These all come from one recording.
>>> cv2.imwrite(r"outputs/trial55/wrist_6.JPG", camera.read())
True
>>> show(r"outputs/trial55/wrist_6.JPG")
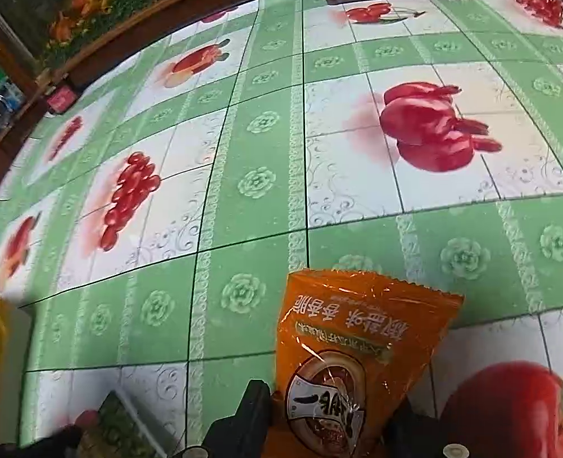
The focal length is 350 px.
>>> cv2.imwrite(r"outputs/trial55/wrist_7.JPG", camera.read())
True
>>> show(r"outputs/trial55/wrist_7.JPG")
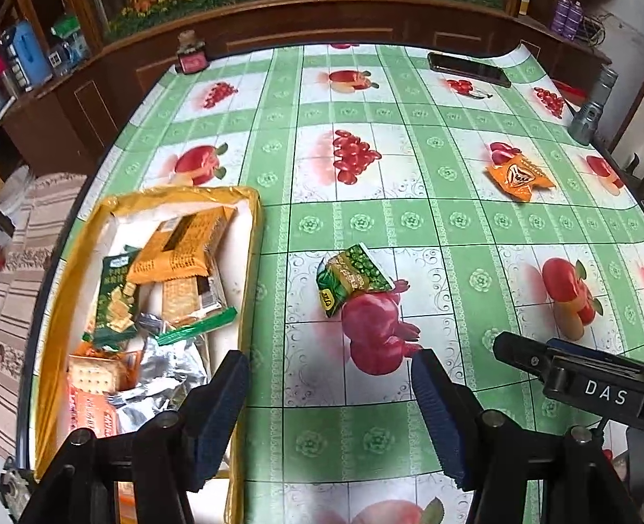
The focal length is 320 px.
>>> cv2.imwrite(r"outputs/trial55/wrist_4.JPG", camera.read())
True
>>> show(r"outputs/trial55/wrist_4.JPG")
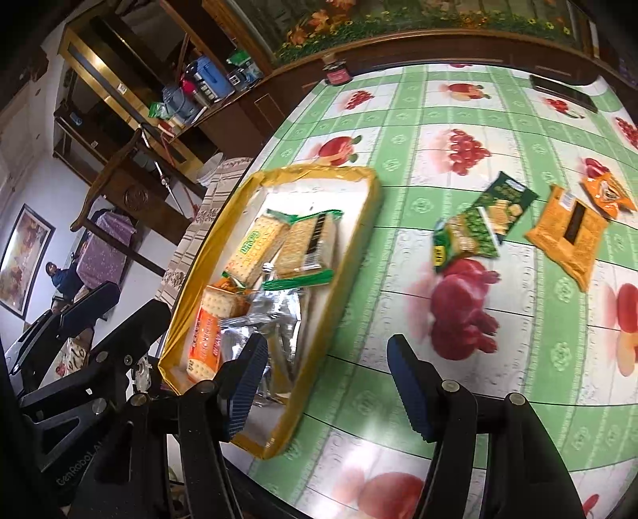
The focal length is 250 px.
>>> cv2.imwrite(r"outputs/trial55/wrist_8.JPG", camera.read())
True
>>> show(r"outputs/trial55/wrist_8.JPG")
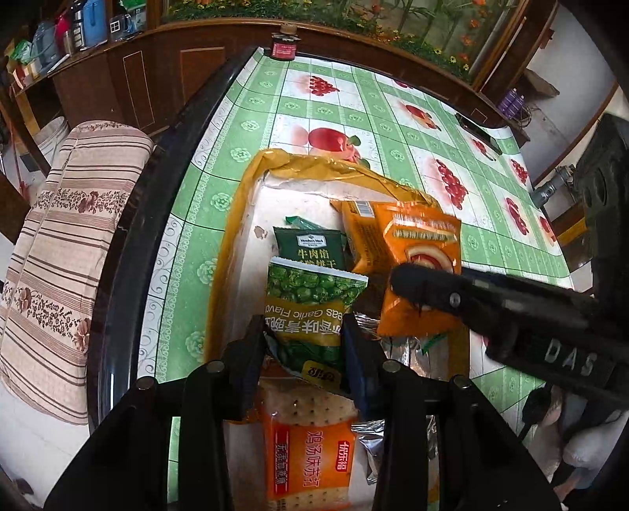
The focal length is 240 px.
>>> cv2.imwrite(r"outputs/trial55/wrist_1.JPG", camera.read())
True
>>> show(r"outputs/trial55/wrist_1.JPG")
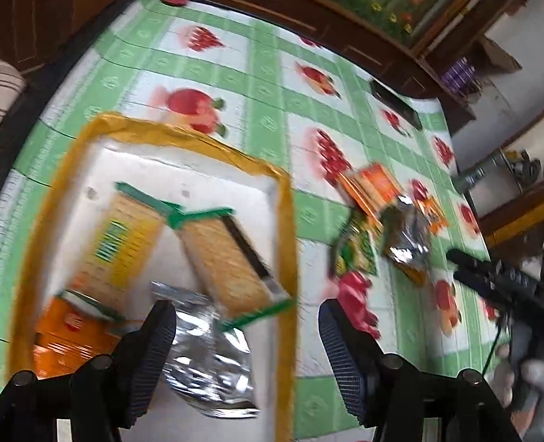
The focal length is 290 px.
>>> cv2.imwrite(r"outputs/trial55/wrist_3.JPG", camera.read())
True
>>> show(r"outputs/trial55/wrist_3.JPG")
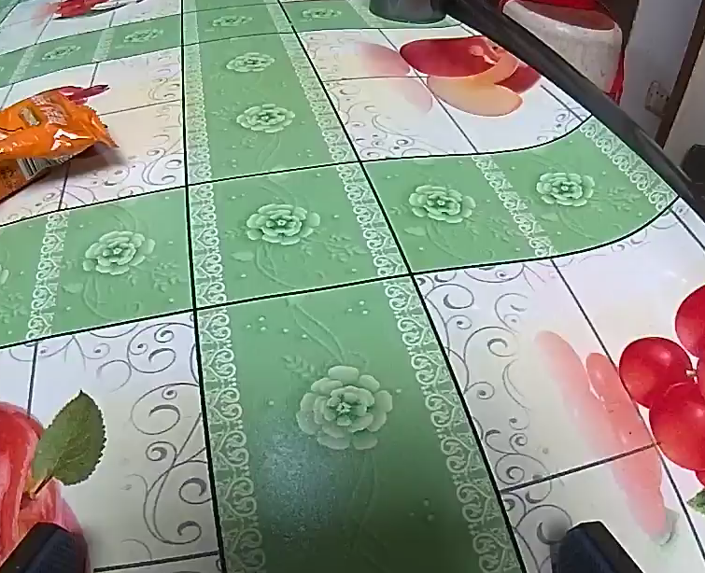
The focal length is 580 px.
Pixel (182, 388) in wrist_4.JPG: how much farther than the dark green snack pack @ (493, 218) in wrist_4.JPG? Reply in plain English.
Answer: Just about 0.04 meters.
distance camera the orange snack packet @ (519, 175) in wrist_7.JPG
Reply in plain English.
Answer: That's 0.31 meters.
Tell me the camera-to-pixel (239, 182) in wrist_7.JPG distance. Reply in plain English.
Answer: 0.34 meters, roughly.
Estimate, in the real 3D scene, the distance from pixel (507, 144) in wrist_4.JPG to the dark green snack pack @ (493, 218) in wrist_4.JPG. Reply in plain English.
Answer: ~0.14 meters
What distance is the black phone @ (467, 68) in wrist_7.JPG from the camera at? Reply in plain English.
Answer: Roughly 0.48 meters.
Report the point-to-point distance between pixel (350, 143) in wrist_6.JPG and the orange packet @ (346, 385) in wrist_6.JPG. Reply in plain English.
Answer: About 0.14 meters, straight-line.
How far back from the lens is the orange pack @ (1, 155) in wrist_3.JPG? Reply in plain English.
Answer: About 0.17 meters.
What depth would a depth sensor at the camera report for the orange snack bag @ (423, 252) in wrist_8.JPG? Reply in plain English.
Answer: Looks like 0.13 meters.
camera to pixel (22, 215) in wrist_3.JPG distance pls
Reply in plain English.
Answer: I'd say 0.18 meters.
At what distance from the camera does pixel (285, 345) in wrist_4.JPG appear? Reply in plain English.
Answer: I'd say 0.20 meters.
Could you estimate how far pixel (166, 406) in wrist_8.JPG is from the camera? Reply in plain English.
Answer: About 0.06 meters from the camera.
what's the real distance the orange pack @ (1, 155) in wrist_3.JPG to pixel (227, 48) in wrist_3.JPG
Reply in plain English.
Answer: roughly 0.14 meters
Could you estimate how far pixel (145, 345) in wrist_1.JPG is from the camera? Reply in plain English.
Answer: Approximately 0.08 meters.
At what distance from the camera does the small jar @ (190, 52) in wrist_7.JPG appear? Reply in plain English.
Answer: 0.48 meters from the camera.
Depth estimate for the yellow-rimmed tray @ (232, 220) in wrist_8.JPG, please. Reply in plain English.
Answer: I'd estimate 0.15 meters.
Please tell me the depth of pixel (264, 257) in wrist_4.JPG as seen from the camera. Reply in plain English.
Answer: Around 0.28 meters.
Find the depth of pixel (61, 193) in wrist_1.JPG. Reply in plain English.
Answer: Close to 0.17 meters.
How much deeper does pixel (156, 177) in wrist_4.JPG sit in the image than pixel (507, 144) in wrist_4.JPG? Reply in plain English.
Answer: Around 2.30 meters deeper.
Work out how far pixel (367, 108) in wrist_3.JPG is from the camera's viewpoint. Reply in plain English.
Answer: 0.23 meters, roughly.
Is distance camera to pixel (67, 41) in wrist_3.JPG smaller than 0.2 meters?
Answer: no
